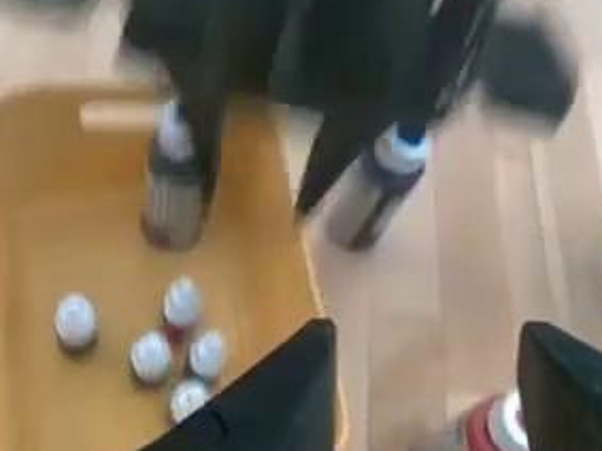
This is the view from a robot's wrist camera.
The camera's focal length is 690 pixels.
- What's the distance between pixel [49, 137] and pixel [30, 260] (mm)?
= 66
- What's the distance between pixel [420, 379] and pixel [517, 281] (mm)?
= 105
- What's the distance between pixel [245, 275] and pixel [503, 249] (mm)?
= 179
